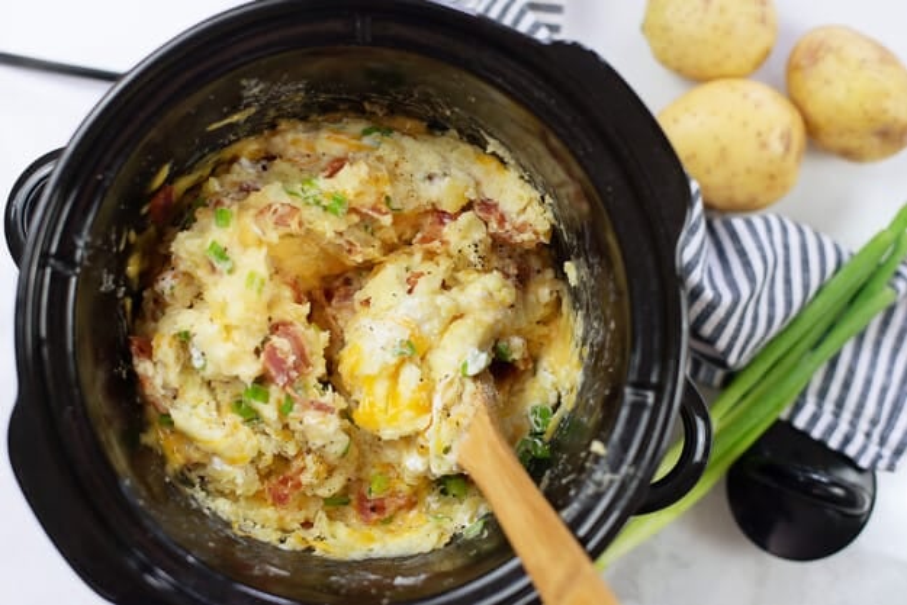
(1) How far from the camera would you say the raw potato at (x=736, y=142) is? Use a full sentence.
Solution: The image puts the raw potato at (x=736, y=142) at a depth of 0.800 m.
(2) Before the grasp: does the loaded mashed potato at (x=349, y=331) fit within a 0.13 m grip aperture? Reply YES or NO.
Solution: NO.
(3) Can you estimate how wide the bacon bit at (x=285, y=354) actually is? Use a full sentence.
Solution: The physical width of the bacon bit at (x=285, y=354) comes out to 0.022 m.
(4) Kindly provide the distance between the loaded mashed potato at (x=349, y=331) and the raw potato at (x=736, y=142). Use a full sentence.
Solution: A straight line from the loaded mashed potato at (x=349, y=331) to the raw potato at (x=736, y=142) would be 0.231 m long.
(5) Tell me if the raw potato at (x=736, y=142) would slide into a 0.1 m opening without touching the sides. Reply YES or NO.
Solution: YES.
